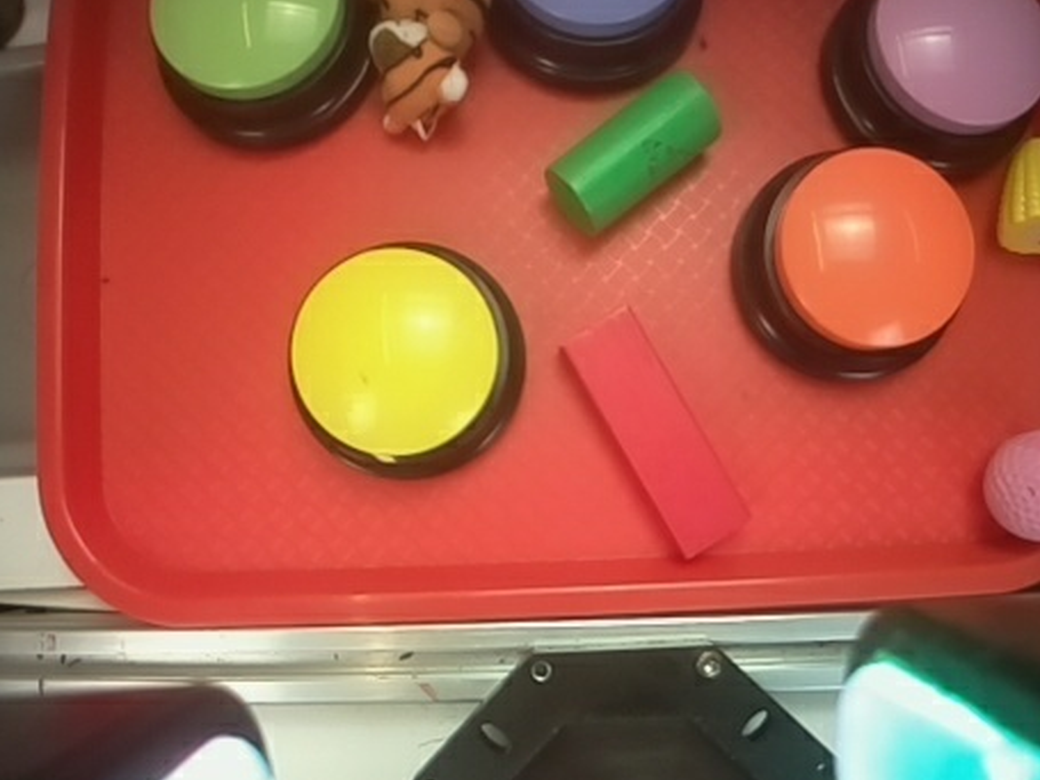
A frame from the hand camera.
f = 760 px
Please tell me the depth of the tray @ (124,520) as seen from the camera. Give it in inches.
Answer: 11.3
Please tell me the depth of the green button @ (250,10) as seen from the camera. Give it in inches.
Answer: 10.3
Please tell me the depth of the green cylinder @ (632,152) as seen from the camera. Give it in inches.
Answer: 10.5
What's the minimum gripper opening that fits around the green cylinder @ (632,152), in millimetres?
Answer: 29
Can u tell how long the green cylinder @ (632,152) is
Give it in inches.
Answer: 2.6
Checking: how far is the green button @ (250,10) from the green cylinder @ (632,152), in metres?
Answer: 0.147
